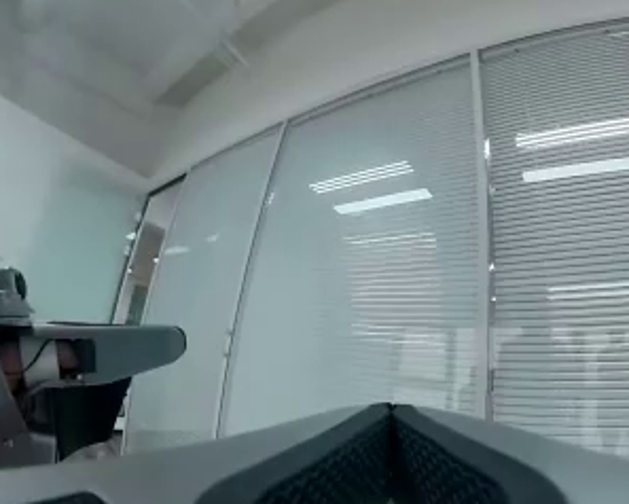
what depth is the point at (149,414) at 1828 millimeters, roughly.
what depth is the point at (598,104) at 707 millimeters, roughly.
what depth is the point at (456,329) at 824 millimeters, roughly.
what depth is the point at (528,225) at 771 millimeters, roughly.
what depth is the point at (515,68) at 963 millimeters, roughly.
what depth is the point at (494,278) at 795 millimeters, roughly.
